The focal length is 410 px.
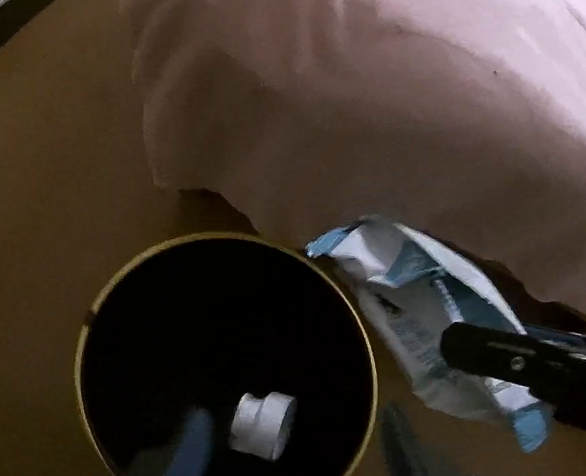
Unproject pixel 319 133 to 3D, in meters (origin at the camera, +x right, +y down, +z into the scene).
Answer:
(0.022, -0.090, 0.342)

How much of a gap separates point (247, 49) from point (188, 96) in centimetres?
8.6

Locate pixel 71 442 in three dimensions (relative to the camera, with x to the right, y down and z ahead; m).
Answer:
(-0.282, 0.244, 0.411)

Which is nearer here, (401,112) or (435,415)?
(401,112)

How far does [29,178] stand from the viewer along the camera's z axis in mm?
576

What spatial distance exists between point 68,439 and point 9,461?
0.311 feet

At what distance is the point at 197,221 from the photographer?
620mm

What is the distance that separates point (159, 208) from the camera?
613mm

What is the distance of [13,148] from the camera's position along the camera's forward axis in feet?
1.95

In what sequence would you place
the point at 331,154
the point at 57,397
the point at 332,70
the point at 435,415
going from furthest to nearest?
the point at 435,415, the point at 57,397, the point at 331,154, the point at 332,70

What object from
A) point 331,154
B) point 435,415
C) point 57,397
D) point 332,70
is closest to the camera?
point 332,70

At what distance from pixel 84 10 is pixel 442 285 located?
42.58 inches

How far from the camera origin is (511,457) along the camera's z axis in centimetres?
57.0

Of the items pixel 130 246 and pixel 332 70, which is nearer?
pixel 332 70

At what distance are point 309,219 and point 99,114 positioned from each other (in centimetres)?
49.6

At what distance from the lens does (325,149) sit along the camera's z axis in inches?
13.99

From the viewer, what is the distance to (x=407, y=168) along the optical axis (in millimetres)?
370

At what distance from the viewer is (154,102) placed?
1.232 feet

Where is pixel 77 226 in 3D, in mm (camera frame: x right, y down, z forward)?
(-324, -29, 560)

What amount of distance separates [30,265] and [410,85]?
53.7 cm

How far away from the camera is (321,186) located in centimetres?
39.0

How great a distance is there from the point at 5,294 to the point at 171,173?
0.31 m

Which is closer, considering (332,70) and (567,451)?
(332,70)
